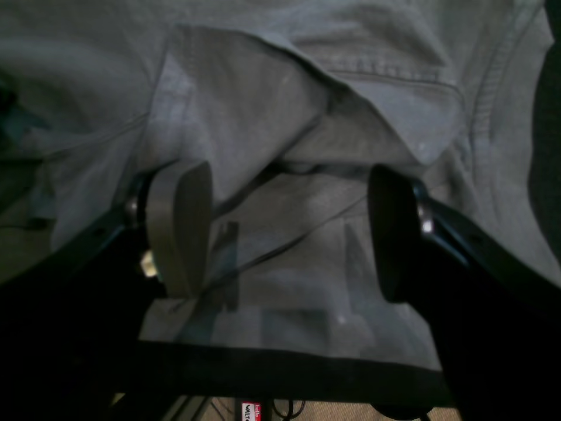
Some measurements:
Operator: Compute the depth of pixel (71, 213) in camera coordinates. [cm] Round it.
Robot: about 16 cm
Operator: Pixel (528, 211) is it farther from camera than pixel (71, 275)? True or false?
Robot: true
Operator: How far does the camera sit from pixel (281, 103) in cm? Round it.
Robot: about 15 cm
